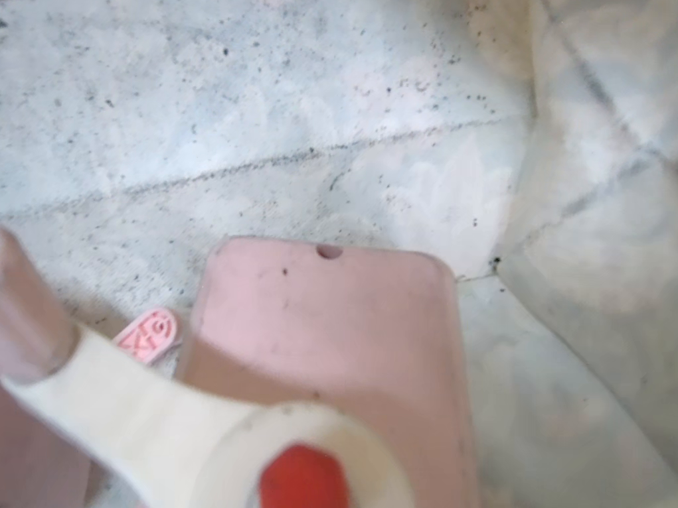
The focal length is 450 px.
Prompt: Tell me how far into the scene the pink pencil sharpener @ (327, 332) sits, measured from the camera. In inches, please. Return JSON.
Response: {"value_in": 3.3}

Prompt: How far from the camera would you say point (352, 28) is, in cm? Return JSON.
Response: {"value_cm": 13.7}

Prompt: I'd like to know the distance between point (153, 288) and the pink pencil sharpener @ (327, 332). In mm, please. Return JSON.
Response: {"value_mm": 73}

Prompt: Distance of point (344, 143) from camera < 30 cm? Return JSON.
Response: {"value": true}

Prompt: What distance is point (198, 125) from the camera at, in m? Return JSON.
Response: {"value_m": 0.132}

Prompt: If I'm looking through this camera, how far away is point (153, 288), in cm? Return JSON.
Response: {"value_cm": 13.1}

